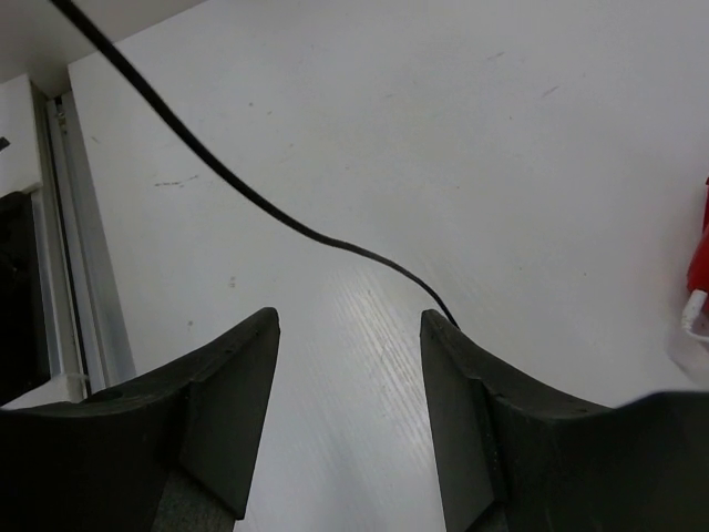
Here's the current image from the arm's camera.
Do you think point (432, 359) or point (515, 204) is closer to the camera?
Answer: Point (432, 359).
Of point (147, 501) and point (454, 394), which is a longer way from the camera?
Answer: Point (454, 394).
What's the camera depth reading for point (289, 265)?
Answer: 314mm.
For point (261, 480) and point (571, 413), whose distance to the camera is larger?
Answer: Point (261, 480).
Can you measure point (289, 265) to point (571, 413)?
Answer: 267mm.
